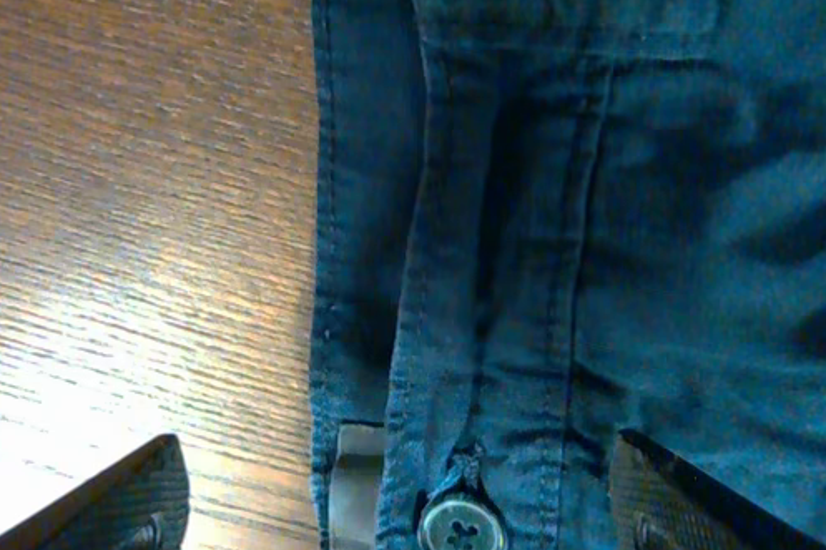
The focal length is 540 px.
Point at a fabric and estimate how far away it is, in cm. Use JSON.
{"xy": [624, 228], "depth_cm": 10.3}
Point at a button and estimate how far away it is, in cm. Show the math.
Pixel: (461, 529)
Endpoints: (419, 530), (502, 530)
Span in the image = 502 - 419 = 83 px
Physical span ~ 1.9 cm
Distance from the camera = focal length * physical span / span in the image = 540 * 1.9 / 83 = 12.4 cm
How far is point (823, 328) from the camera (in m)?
0.10
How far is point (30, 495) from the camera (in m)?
0.14
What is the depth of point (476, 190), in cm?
10.3
